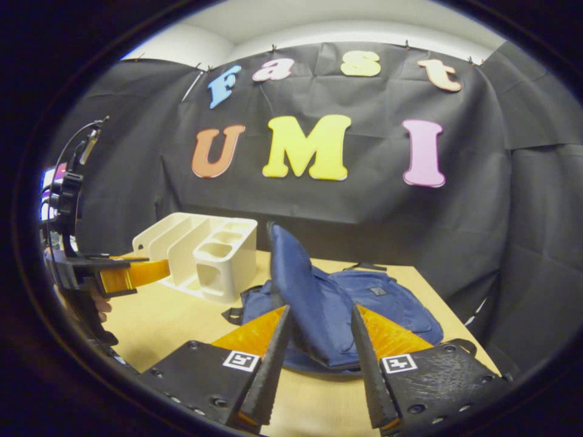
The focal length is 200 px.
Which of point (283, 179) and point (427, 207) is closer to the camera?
point (427, 207)

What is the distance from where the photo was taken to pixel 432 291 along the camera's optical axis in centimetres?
48.2

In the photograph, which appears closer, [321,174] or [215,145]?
[321,174]

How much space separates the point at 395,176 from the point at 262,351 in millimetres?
720

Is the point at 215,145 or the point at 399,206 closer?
the point at 399,206

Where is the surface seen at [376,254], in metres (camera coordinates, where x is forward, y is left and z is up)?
(0.726, -0.334, -0.156)

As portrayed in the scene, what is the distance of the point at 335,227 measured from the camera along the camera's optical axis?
740 millimetres

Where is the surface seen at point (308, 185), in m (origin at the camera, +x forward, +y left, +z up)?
(0.765, -0.065, 0.147)

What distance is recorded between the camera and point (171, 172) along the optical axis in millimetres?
996

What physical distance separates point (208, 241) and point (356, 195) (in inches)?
20.72

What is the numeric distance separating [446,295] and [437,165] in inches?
23.82

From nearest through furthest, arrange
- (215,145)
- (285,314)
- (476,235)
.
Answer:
(285,314)
(476,235)
(215,145)

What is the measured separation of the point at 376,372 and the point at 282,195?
0.777m

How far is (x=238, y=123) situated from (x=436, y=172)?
912mm

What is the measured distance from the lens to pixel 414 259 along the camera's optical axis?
26.54 inches

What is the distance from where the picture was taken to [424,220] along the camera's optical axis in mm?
622

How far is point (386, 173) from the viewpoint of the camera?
64.6cm

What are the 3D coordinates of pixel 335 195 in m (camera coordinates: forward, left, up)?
(0.729, -0.163, 0.099)

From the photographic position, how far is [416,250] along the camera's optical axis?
662 mm

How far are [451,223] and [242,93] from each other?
1.229 metres

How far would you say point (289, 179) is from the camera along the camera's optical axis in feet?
2.603

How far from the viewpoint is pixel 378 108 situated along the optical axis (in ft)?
2.140

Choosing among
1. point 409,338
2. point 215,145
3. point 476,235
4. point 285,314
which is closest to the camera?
point 409,338
